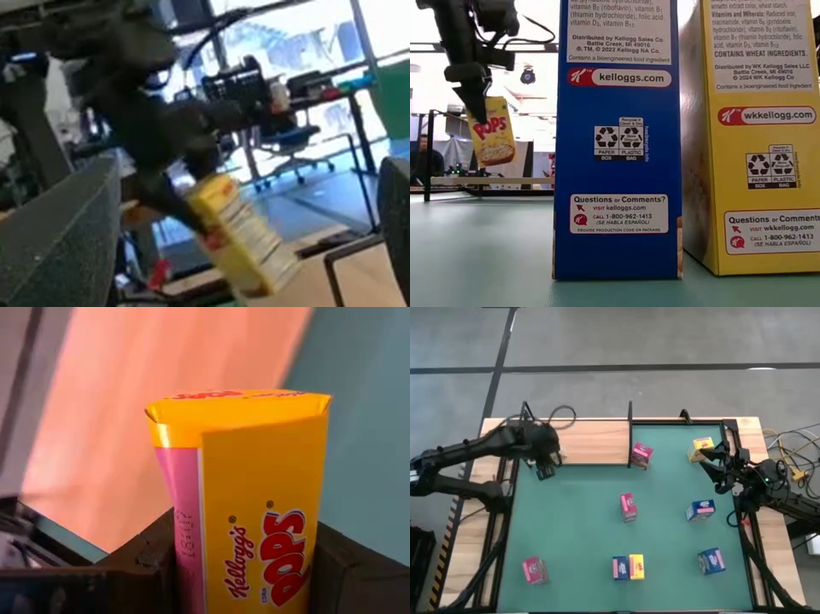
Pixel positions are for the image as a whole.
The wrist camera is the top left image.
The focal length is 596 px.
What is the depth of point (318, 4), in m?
4.869
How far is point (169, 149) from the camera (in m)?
0.569
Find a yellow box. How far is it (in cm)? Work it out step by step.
Position in the image: (238, 233)
Edge pixels: (211, 257), (263, 217)
Size in the image = √((263 - 211)² + (257 - 217)²) = 66 px
Physical size ≈ 6.6 cm
Distance = focal length · physical size / size in the image = 596 · 6.6 / 66 = 59.6 cm
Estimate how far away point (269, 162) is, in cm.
406.3
